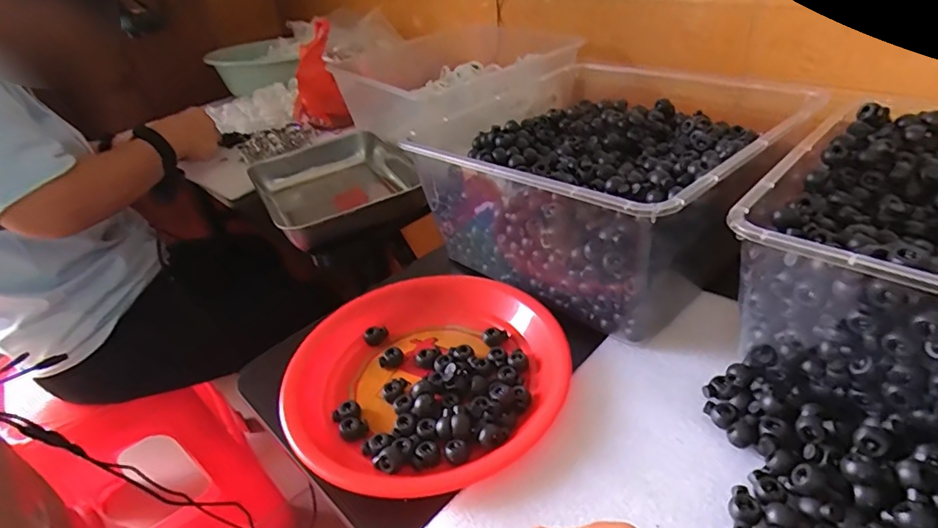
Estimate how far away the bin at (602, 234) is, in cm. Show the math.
Endpoints: (400, 146), (829, 95)
Actual size ~ 42.8 cm
Apparent size = sqrt((829 - 400)**2 + (146 - 95)**2) = 432 px
Focal length ~ 520 px
Depth = focal length * actual size / apparent size = 520 * 42.8 / 432 = 51.5 cm
